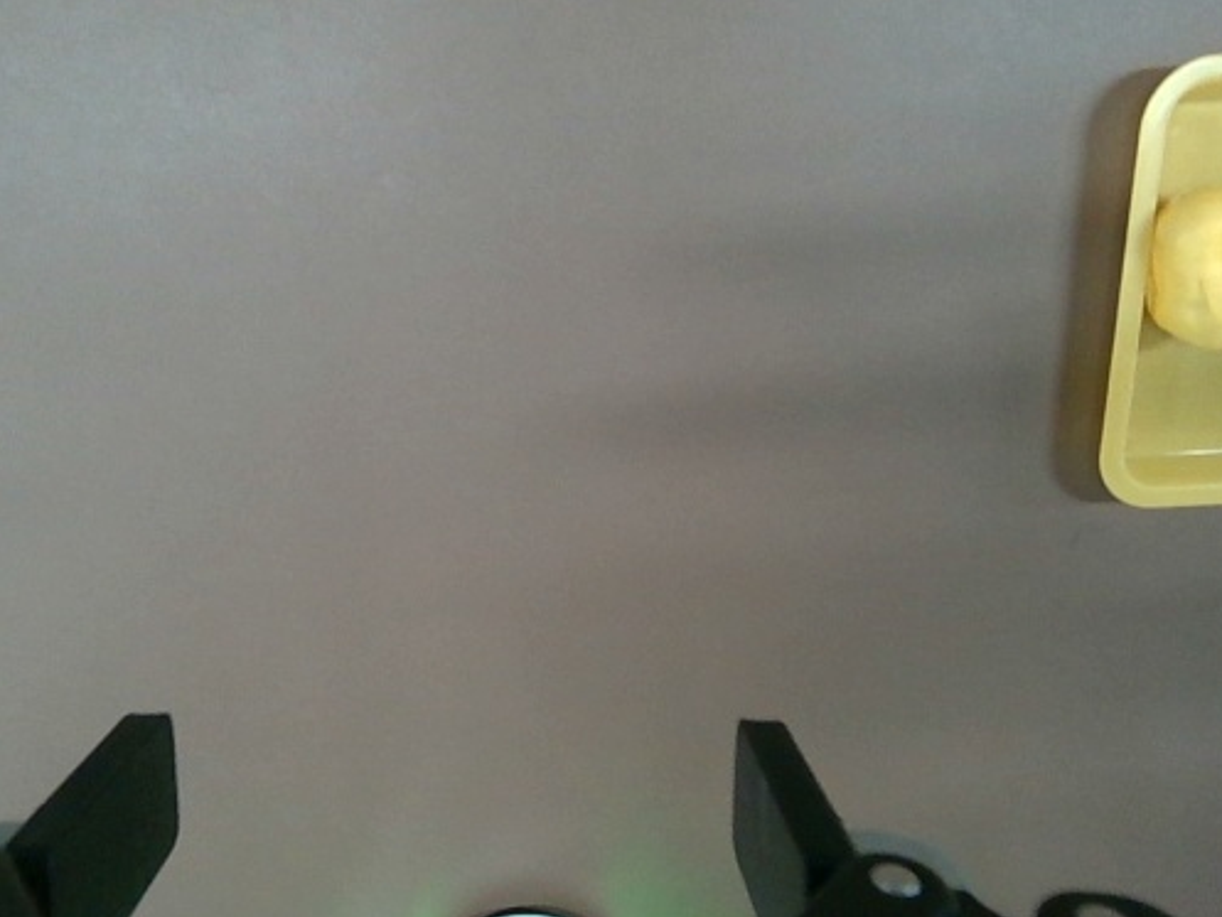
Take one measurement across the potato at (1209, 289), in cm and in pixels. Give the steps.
True span ≈ 9.1 cm
Opposite edges: (1209, 188), (1209, 347)
Span in the image = 347 - 188 = 159 px
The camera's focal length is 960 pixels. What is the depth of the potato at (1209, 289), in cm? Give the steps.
Distance from the camera = focal length · true span / span in the image = 960 · 9.1 / 159 = 54.9 cm
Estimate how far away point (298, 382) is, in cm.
58.4
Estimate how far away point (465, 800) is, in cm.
65.5
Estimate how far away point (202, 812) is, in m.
0.659
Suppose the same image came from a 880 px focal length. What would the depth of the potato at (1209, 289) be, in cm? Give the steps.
Distance from the camera = focal length · true span / span in the image = 880 · 9.1 / 159 = 50.4 cm
